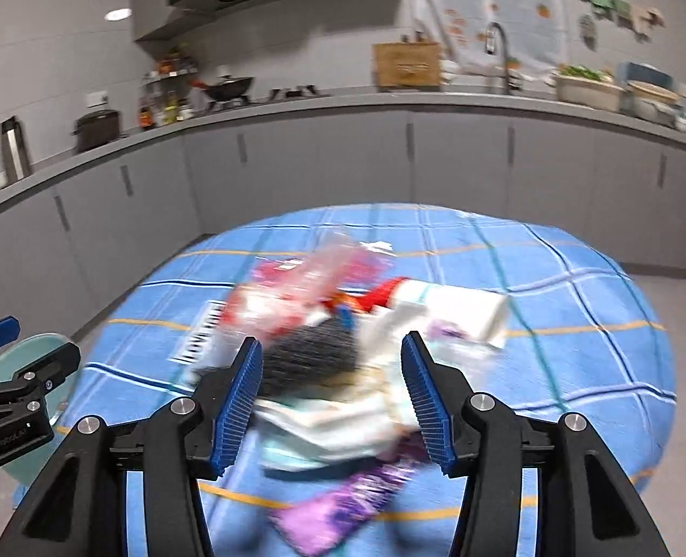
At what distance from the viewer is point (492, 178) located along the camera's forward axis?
4.170ft

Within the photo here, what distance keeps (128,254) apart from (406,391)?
165.1cm

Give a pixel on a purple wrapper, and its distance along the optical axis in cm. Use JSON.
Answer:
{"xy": [354, 498], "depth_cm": 15.0}

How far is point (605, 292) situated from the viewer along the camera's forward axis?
0.28m

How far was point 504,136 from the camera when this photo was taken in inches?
45.76

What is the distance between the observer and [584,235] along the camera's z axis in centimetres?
124.7

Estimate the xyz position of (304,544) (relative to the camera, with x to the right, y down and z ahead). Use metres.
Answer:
(-0.016, 0.126, 0.119)

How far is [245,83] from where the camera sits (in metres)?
1.61

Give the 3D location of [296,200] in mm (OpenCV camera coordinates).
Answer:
(-233, -390, 1619)

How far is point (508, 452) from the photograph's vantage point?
5.8cm

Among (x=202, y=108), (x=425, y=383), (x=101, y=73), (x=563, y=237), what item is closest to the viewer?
(x=425, y=383)

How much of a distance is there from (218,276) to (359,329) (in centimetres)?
25.5

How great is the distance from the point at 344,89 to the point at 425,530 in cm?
199.9

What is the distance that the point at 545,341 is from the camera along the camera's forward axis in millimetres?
257

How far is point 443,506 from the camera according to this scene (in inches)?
6.06

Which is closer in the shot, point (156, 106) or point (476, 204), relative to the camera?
point (476, 204)

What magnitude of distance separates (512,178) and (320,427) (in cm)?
139.3

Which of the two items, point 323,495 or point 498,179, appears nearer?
point 323,495
